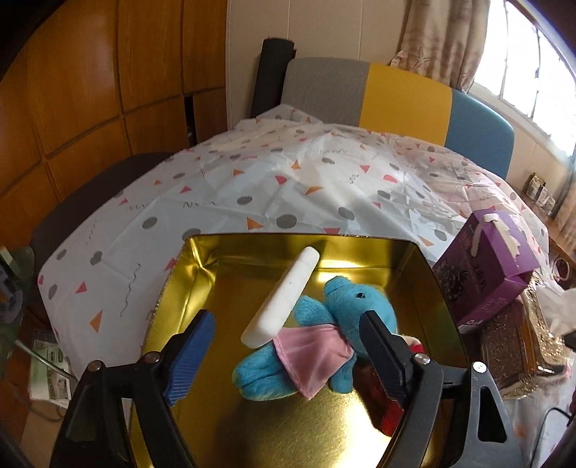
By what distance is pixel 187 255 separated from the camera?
0.754 feet

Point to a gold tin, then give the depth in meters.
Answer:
(223, 273), 0.265 meters

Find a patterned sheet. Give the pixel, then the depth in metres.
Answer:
(288, 179), 0.420 metres

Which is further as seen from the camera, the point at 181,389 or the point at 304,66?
the point at 304,66

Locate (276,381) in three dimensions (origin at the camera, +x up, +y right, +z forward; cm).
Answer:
(-10.2, -0.8, 15.3)

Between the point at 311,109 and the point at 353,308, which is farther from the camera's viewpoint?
the point at 311,109

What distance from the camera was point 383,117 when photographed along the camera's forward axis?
722 mm

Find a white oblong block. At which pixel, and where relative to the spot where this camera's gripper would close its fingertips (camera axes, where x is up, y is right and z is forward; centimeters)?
[284,298], offset (-0.2, -0.1, 3.9)

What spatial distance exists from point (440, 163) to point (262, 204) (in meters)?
0.681

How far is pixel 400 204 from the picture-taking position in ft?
1.298

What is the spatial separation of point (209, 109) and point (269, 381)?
1.376m

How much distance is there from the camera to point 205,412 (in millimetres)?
149

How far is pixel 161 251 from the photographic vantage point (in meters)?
0.290

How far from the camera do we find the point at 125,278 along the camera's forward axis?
0.249 meters

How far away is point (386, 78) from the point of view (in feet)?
2.078

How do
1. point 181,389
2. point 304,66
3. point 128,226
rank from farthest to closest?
point 304,66 → point 128,226 → point 181,389

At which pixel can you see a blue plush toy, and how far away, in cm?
(352,302), 16.2 cm

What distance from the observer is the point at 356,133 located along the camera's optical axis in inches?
28.56

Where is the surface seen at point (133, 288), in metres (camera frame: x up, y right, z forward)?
(-0.049, -0.202, 0.239)

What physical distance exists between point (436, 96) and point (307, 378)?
1.044 metres

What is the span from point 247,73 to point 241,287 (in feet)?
4.525
